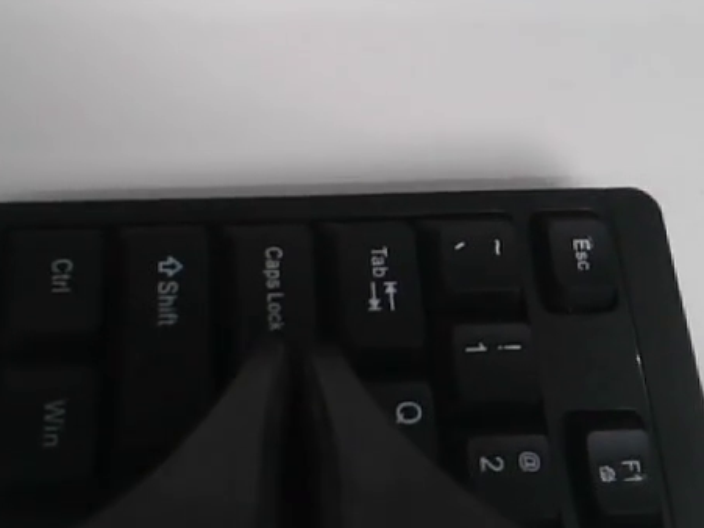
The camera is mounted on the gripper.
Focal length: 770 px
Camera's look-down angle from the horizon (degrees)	70
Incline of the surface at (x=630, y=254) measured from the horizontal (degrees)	6
